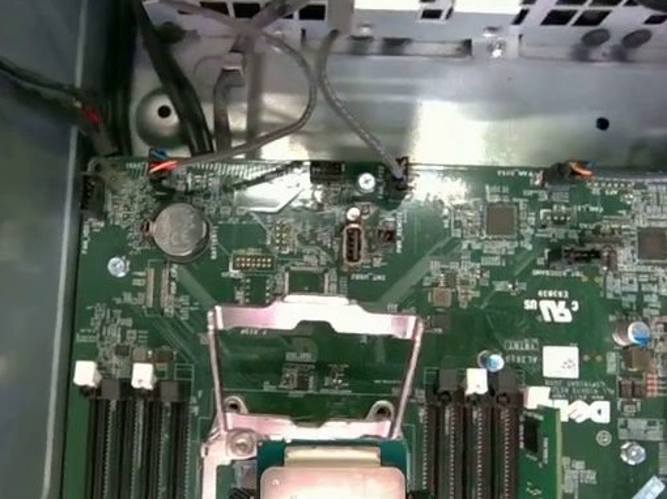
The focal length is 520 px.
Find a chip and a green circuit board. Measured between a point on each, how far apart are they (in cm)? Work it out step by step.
Chip: pixel (653, 239), depth ≈ 19.7 cm
Green circuit board: pixel (522, 272), depth ≈ 19.7 cm
Offset in the image plane ≈ 5.2 cm
Depth offset = 19.7 − 19.7 = 0.0 cm
Distance = √(offset in the image plane² + depth offset²) = √(5.2² + 0.0²) = 5.2 cm
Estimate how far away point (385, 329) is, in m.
0.148
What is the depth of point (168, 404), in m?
0.193
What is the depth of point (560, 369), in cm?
19.3
